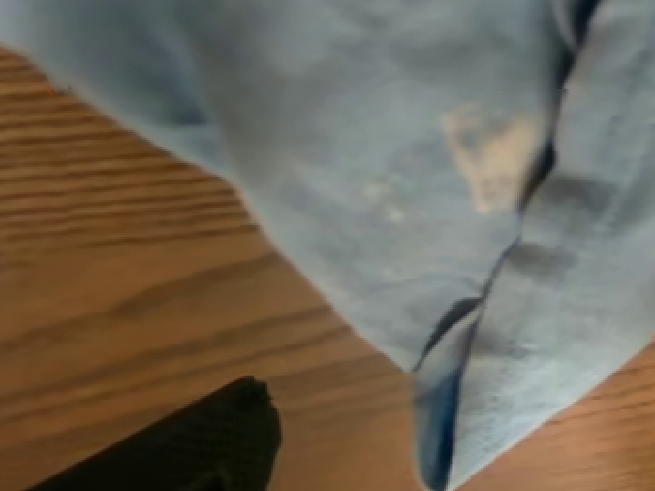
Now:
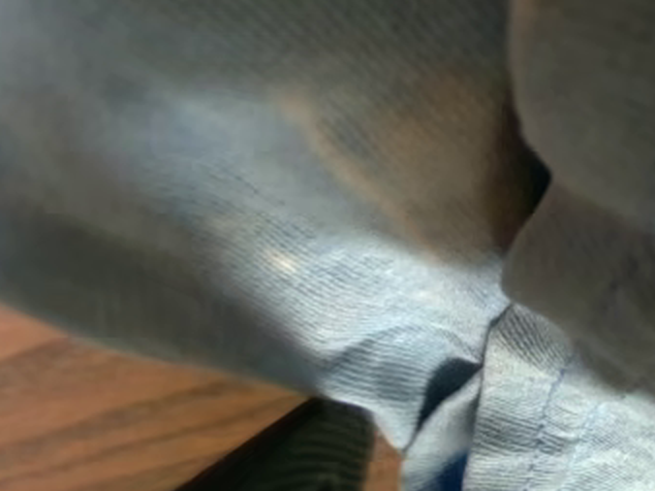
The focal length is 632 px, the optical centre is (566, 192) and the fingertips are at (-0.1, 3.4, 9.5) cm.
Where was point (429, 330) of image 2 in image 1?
[453, 278]
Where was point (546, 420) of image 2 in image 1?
[517, 335]
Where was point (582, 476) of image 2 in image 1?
[534, 384]
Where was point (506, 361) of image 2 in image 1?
[507, 280]
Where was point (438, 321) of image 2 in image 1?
[463, 268]
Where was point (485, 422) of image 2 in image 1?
[480, 336]
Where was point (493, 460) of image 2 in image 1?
[483, 362]
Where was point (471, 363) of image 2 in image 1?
[476, 298]
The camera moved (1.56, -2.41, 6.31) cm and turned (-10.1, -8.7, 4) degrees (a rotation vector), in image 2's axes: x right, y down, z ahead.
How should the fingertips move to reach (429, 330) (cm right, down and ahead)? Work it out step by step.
Match in image 1: (453, 278)
Lens distortion: small
Without the rotation = (453, 278) rotated by (10.1, 8.7, -4) degrees = (553, 170)
Disparity in y = 170 − 330 = -160 px
Pixels from centre = 170 − 192 = -22 px
Depth = (focal length × move down − pixels from centre × move ahead) / disparity = (632 × (-2.41) − (-22) × 6.31) / (-160) = (-1523.12 − (-138.82)) / (-160) = -1384.3 / (-160) = 8.7 cm
Right of the camera = (x − centre x) × depth / focal length = (429 − 566) × 8.7 / 632 = -1.9 cm
Down from the camera = (y − centre y) × depth / focal length = (330 − 192) × 8.7 / 632 = 1.9 cm
From the fingertips = (right, down, depth) − fingertips = (-1.9, 1.9, 8.7) − (-0.1, 3.4, 9.5) = (-1.8, -1.5, -0.8) cm
Between the fingers? maybe
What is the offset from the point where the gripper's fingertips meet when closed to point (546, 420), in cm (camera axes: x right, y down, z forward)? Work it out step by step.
Match in image 1: (517, 335)
Lens distortion: small
Without the rotation = (517, 335) rotated by (10.1, 8.7, -4) degrees = (619, 221)
Disparity in y = 221 − 420 = -199 px
Pixels from centre = 221 − 192 = 29 px
Depth = (focal length × move down − pixels from centre × move ahead) / disparity = (632 × (-2.41) − 29 × 6.31) / (-199) = (-1523.12 − 182.99) / (-199) = -1706.11 / (-199) = 8.6 cm
Right of the camera = (x − centre x) × depth / focal length = (546 − 566) × 8.6 / 632 = -0.3 cm
Down from the camera = (y − centre y) × depth / focal length = (420 − 192) × 8.6 / 632 = 3.1 cm
From the fingertips = (right, down, depth) − fingertips = (-0.3, 3.1, 8.6) − (-0.1, 3.4, 9.5) = (-0.2, -0.3, -0.9) cm
Between the fingers? yes
